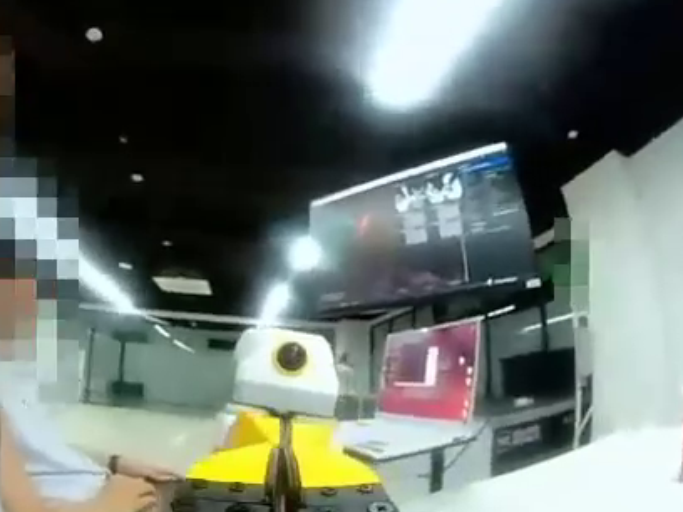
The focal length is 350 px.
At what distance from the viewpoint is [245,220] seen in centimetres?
352.2

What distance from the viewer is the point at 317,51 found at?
1826mm

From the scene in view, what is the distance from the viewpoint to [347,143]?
2.559 metres

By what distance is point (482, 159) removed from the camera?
79.5 cm

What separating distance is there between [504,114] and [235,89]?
1.855 m

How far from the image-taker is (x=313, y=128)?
241.7cm

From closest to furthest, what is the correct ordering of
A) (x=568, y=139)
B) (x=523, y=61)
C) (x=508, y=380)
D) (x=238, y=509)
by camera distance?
1. (x=238, y=509)
2. (x=523, y=61)
3. (x=568, y=139)
4. (x=508, y=380)

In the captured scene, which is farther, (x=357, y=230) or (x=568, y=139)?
(x=568, y=139)

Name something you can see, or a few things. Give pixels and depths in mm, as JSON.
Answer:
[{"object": "laptop", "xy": [422, 380], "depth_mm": 812}, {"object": "wall screen", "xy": [422, 221], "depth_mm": 856}]

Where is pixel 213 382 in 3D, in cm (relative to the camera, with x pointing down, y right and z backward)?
(172.3, -170.5, -435.7)

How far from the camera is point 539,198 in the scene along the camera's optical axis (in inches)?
118.91

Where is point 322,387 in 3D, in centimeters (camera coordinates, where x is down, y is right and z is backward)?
(9.6, -1.2, -24.7)

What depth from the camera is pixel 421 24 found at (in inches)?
57.16

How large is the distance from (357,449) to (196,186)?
293.5 cm

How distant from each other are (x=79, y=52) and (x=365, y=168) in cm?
230.9

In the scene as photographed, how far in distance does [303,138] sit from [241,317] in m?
3.166

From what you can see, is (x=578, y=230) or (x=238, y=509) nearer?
(x=238, y=509)

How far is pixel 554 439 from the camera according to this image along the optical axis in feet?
6.735
